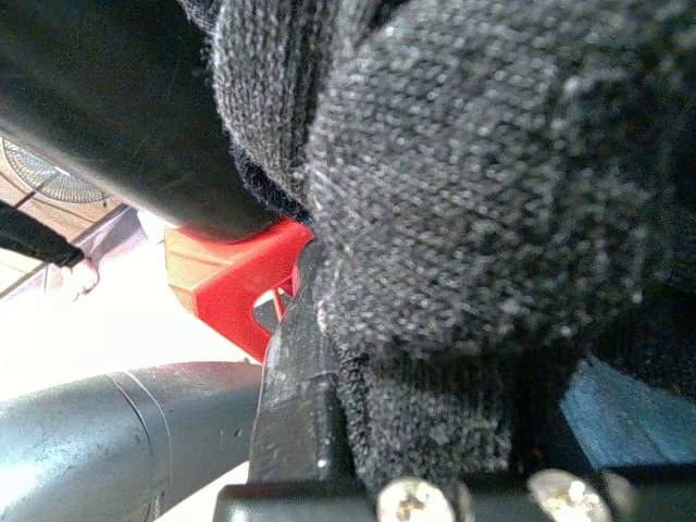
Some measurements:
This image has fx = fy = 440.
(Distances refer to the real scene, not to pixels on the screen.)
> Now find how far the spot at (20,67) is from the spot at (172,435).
226 millimeters
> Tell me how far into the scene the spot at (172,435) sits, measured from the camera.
264 millimeters
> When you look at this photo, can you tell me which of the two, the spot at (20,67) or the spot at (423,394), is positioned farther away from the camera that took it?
the spot at (20,67)
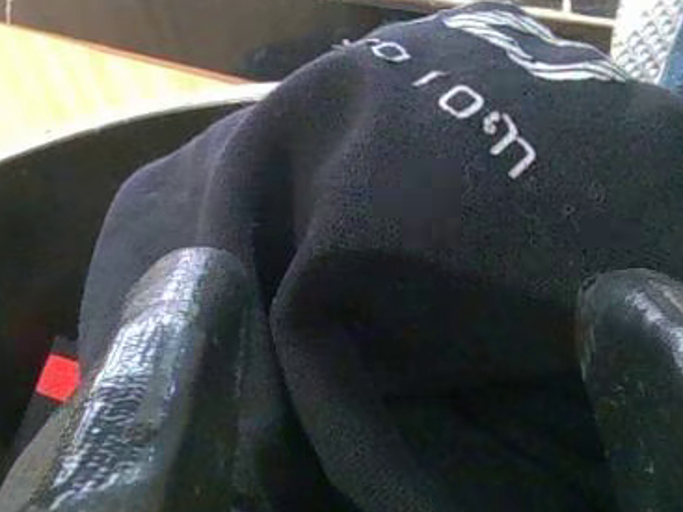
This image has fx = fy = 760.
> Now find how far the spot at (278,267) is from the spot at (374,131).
29 millimeters
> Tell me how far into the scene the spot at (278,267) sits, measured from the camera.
133 millimeters
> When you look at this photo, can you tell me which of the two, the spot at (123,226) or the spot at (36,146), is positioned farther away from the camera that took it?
the spot at (36,146)
